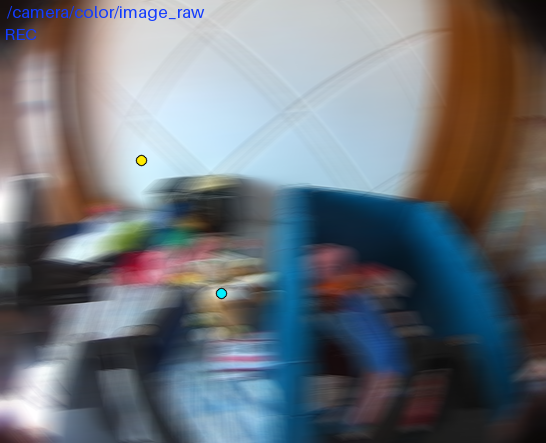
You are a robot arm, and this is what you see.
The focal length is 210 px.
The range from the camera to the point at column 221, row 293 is 45.3 cm.
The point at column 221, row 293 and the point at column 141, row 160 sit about 68.5 cm from each other.
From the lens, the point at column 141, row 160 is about 73.3 cm away.
